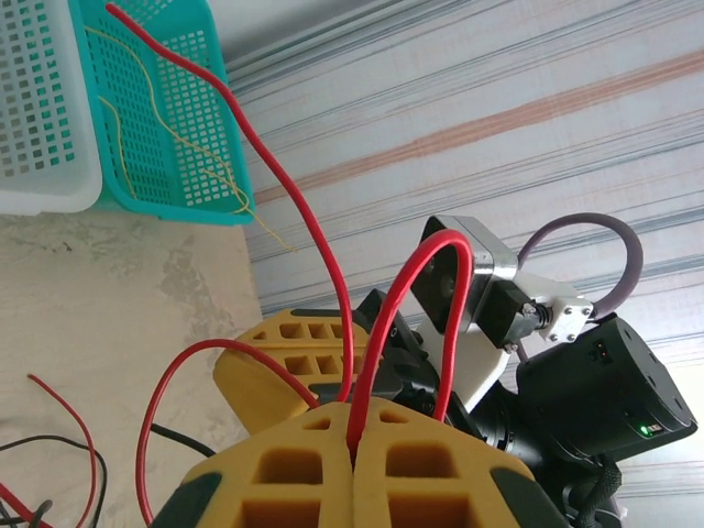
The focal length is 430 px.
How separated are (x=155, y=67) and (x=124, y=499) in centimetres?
57.4

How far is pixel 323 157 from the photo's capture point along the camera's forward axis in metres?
0.819

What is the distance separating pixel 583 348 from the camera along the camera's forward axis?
214mm

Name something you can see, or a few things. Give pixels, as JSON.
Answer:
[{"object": "red cable", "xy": [288, 187]}]

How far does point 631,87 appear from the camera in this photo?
671 millimetres

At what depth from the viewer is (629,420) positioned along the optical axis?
19.8cm

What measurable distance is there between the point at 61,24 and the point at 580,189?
0.717 m

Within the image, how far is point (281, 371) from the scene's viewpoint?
0.515ft

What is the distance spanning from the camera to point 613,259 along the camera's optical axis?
2.258ft

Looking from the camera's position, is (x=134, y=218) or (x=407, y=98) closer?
(x=134, y=218)

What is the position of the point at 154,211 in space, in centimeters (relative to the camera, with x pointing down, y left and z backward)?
(-4.9, 19.1, -42.3)

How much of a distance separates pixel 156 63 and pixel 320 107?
296 millimetres

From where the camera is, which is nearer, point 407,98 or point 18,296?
point 18,296

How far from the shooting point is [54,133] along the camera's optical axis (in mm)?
364

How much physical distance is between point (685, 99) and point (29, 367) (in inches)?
36.02

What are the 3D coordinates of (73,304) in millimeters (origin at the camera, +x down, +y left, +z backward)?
(44, 279, -432)

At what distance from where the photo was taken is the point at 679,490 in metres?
0.669

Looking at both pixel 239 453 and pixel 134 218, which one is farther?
pixel 134 218
